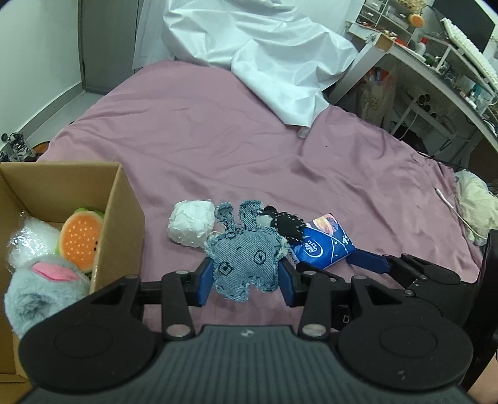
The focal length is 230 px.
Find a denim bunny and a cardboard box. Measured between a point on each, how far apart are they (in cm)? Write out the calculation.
Denim bunny: pixel (246, 254), depth ≈ 14.6 cm
Cardboard box: pixel (49, 191), depth ≈ 15.4 cm
Difference in the image plane ≈ 18.5 cm
Depth difference = 15.4 − 14.6 = 0.8 cm
Straight-line distance = √(difference in the image plane² + depth difference²) = √(18.5² + 0.8²) = 18.5 cm
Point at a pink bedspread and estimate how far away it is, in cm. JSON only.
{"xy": [187, 132], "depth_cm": 32.4}
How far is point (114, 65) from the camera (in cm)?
97.9
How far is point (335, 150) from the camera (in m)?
0.379
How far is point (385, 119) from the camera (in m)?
0.763
